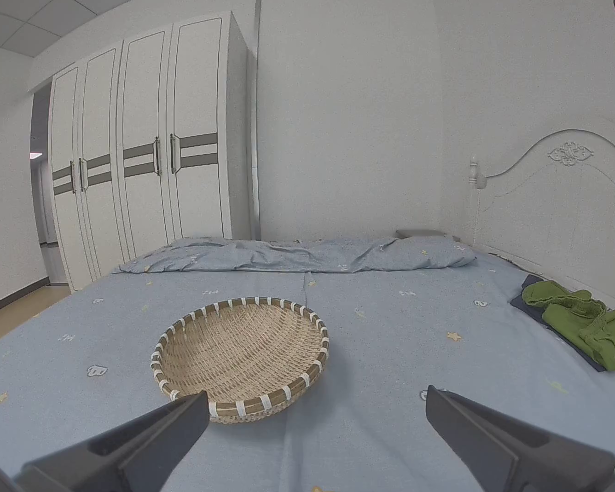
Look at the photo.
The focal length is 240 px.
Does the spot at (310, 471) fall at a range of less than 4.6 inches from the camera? no
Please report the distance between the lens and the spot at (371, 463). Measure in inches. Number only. 7.8
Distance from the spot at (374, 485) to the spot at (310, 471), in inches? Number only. 2.9
